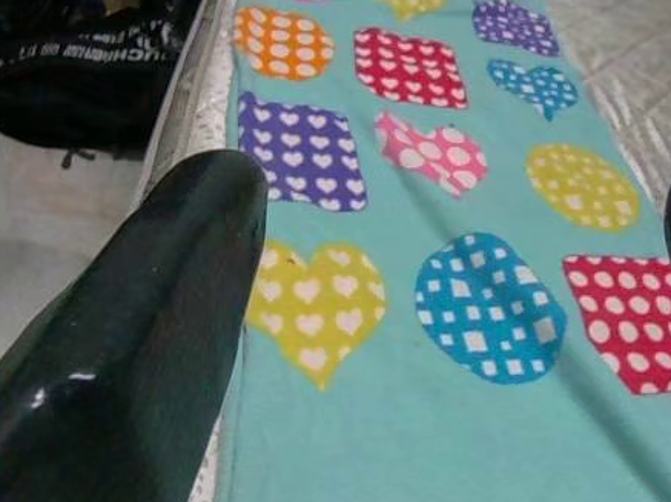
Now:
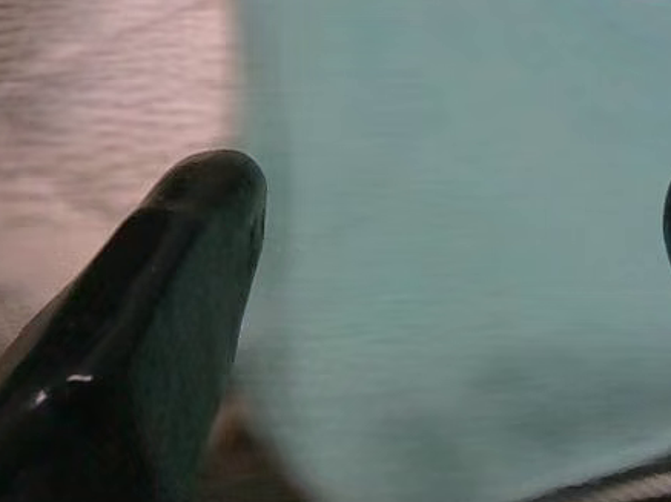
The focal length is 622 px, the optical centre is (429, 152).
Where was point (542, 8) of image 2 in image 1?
[431, 420]
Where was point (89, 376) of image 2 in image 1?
on the gripper
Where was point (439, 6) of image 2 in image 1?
[354, 435]
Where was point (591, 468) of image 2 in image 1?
out of view
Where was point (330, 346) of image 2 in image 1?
out of view
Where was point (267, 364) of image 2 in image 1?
out of view
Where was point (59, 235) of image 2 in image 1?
out of view
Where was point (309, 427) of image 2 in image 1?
out of view
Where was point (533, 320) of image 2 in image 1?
out of view
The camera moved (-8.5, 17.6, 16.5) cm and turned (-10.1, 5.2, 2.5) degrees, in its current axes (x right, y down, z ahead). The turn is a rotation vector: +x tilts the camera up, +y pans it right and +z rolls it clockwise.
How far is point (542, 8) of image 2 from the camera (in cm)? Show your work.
Match in image 1: (431, 420)
Lens distortion: small
Corrected for the turn = (431, 420) rotated by (10.1, -5.2, -2.5) degrees = (385, 299)
Disparity in y = 299 - 8 = 291 px
Pixels from centre = 299 - 152 = 147 px
Depth = (focal length × move down - pixels from centre × move ahead) / disparity = (622 × 17.6 - 147 × 16.5) / 291 = (10947.2 - 2425.5) / 291 = 8521.7 / 291 = 29.3 cm
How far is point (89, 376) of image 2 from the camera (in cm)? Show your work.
Match in image 1: it moves with the camera, so can't triangulate
Depth by eye ≈ 5.5 cm
